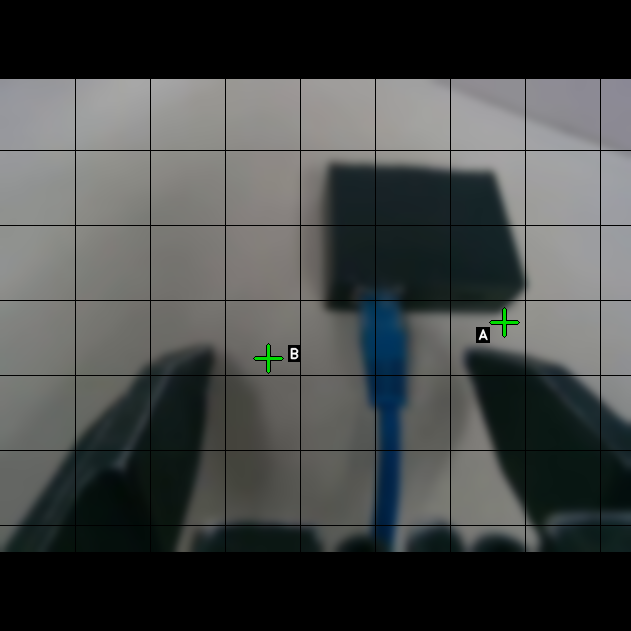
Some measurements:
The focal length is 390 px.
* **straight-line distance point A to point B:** 77 millimeters
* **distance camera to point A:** 125 millimeters
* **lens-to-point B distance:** 113 millimeters
